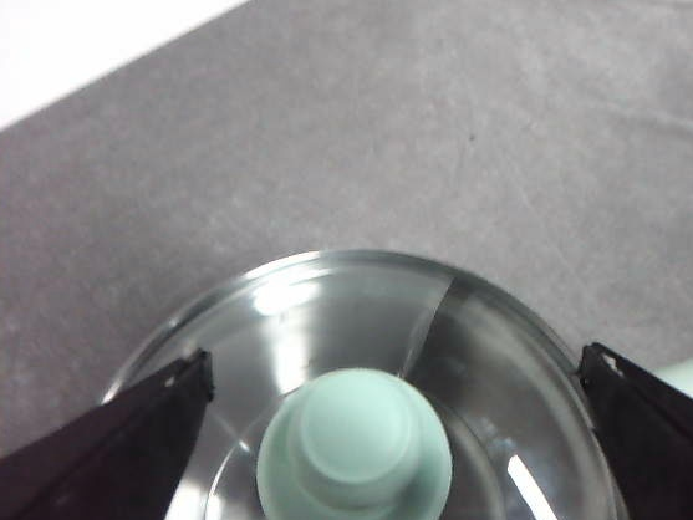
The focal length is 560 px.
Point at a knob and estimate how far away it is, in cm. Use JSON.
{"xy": [353, 453], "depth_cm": 13.1}
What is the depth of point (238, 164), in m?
0.43
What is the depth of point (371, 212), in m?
0.41
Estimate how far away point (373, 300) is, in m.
0.22
